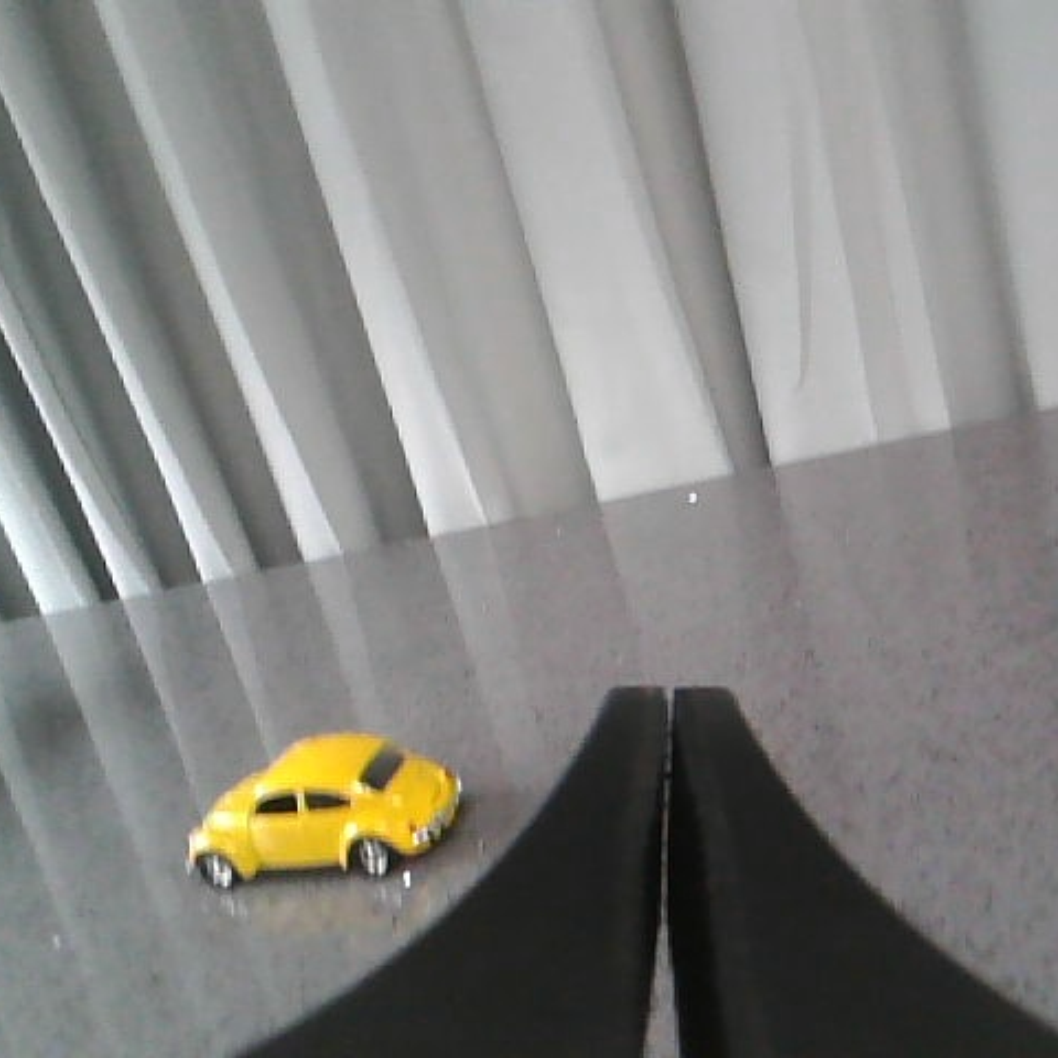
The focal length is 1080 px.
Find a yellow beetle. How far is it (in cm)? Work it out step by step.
Position in the image: (358, 803)
Edges: (206, 815), (459, 797)
Size in the image = sqrt((459 - 206)^2 + (815 - 797)^2) = 254 px
True size: about 9.8 cm
Depth = focal length * true size / size in the image = 1080 * 9.8 / 254 = 41.7 cm
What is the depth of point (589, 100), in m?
0.697
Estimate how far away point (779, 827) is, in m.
0.085
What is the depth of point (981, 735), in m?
0.390
